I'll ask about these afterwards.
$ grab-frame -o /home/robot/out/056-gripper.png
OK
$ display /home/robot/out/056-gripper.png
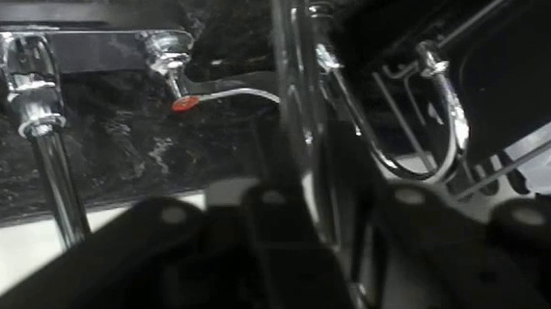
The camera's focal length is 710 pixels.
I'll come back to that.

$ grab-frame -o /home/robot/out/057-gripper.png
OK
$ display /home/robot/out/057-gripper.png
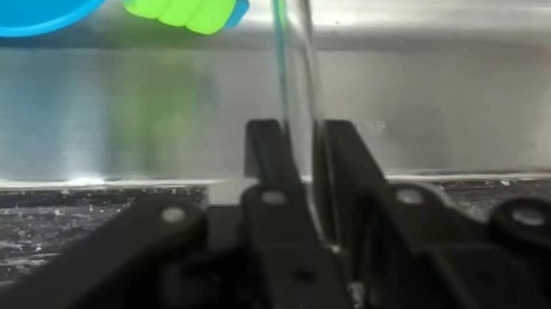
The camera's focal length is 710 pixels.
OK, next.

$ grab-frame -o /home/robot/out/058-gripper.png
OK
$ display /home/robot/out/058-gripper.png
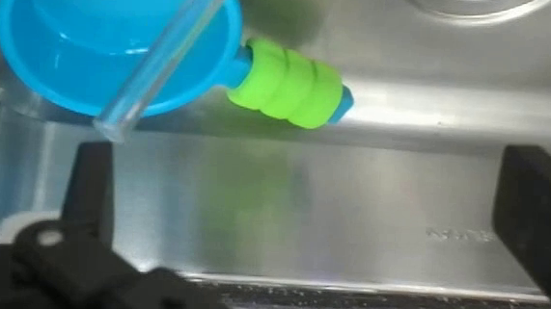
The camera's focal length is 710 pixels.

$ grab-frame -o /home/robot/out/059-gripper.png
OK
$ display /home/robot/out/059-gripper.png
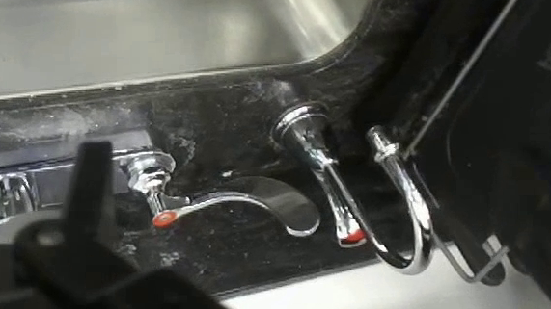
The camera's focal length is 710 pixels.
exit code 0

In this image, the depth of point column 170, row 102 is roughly 51 centimeters.
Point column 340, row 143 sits 59 centimeters from the camera.
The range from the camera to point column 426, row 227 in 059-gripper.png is 45 centimeters.
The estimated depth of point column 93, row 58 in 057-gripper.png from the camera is 40 centimeters.
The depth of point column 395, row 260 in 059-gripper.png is 50 centimeters.
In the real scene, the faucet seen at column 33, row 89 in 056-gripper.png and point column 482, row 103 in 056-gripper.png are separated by 32 centimeters, point to point.
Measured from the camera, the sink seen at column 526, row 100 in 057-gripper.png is 47 centimeters away.
